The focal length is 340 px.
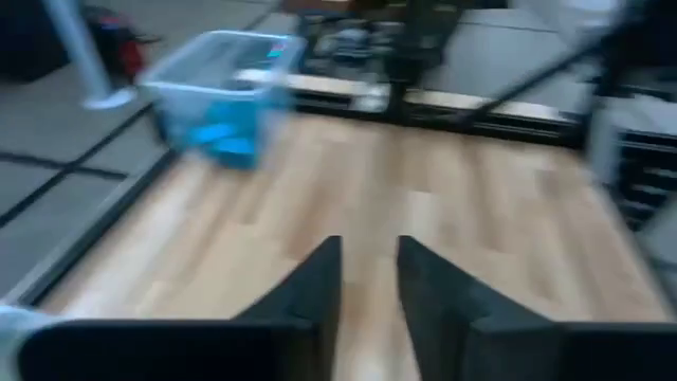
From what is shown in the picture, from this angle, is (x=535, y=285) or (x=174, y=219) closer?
(x=535, y=285)

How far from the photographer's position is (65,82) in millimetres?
2708

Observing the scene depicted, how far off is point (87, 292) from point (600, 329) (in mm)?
498

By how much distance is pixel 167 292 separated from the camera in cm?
40.4

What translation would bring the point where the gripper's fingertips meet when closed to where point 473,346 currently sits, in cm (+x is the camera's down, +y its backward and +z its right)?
(0.7, 5.1, 1.3)

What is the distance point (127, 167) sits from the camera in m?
1.93

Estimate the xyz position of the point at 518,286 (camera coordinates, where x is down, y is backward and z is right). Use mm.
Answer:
(118, -431, 226)

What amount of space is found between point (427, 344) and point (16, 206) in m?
2.27

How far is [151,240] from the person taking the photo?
46.1cm

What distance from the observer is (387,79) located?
0.67 m

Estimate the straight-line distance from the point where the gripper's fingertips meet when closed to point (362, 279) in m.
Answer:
0.33

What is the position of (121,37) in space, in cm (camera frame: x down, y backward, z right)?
(-117.3, -255.3, -165.4)

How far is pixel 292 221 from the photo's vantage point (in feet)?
1.64

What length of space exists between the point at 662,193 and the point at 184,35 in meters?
4.09

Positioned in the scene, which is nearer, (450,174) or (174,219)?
(174,219)

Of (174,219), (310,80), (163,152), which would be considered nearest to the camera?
(174,219)

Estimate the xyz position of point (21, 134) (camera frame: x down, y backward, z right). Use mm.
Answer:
(-367, -2132, -2005)

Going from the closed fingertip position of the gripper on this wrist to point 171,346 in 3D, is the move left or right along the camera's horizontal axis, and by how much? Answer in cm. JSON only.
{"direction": "left", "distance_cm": 2.7}

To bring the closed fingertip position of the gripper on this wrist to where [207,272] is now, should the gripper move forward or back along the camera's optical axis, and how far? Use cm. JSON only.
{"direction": "forward", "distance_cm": 31.9}

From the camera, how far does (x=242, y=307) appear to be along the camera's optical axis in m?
0.40

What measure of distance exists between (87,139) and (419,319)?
263.6 centimetres

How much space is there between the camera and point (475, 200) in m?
0.55

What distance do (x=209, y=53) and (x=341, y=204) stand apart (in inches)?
15.86

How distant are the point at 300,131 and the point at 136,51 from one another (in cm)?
271.5

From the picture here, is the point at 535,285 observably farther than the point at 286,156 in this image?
No

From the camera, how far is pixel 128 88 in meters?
2.68

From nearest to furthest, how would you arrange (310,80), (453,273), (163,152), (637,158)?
1. (453,273)
2. (163,152)
3. (637,158)
4. (310,80)
